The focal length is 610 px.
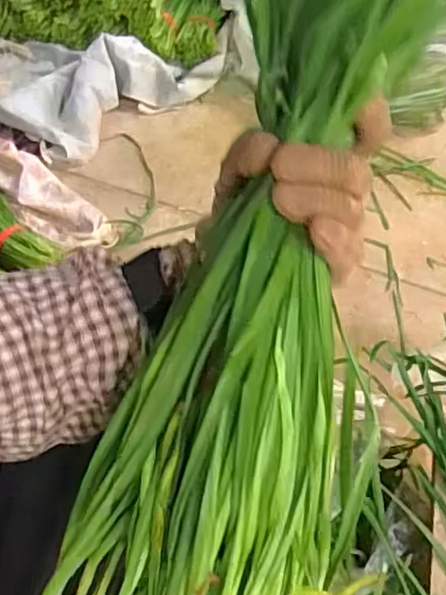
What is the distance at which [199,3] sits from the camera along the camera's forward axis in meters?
1.559

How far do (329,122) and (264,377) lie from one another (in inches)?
5.03

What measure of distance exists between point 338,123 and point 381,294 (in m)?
0.891

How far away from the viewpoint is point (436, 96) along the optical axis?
141.3 cm

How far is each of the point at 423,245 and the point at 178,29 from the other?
2.455 ft

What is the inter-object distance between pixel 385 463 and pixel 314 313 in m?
0.433

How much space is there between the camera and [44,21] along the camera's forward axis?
145.0 centimetres

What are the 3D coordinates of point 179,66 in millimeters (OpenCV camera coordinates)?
(-109, -547, 1483)

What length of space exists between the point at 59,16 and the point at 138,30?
19.6cm

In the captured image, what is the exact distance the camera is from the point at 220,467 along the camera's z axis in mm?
282

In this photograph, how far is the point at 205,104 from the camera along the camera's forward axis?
55.71 inches

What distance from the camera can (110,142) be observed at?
51.18 inches

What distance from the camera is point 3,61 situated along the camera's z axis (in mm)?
1441

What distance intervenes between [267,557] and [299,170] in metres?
0.183

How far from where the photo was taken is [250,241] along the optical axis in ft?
1.001

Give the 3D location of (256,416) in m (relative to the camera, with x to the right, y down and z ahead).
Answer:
(0.015, 0.057, 0.285)

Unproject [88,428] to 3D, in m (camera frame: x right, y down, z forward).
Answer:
(-0.090, 0.087, 0.393)

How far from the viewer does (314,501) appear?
29.6cm
